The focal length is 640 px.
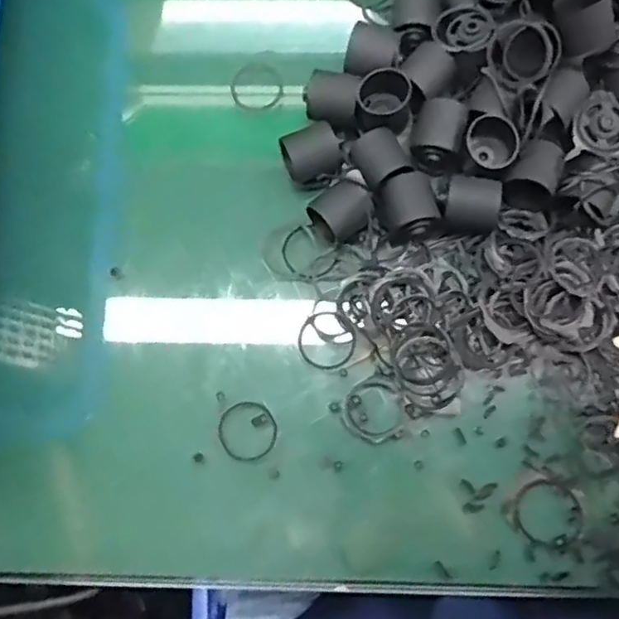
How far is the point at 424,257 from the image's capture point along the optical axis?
1.265 ft

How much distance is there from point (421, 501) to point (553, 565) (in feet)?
0.260

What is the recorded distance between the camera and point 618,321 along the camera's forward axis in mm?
365

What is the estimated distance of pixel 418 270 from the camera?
0.381 metres

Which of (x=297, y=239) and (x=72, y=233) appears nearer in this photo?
(x=297, y=239)

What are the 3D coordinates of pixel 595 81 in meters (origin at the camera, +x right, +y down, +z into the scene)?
(0.167, -0.133, 0.374)

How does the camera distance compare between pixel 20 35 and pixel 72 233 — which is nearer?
pixel 20 35

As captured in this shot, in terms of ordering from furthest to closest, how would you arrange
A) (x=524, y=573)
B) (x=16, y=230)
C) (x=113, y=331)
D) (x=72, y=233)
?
(x=113, y=331) > (x=72, y=233) > (x=16, y=230) > (x=524, y=573)

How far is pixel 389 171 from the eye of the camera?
1.196 feet

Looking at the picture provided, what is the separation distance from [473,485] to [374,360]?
8.9cm

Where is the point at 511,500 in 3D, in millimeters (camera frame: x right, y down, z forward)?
(114, 107, 359)

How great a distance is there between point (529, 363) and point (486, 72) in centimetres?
17.1

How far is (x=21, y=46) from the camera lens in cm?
44.7

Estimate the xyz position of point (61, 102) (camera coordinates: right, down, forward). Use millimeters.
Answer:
(-190, -159, 491)

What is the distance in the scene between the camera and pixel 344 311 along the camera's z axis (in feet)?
1.247

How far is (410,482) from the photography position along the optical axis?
1.194 feet

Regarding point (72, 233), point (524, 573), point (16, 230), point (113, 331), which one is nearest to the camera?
point (524, 573)

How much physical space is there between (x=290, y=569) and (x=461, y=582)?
3.75 inches

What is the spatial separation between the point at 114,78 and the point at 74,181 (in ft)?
0.411

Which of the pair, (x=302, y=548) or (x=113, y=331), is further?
(x=113, y=331)

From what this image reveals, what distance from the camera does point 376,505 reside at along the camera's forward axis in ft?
1.192

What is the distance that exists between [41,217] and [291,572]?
0.977 ft

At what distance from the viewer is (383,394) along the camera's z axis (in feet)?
1.218
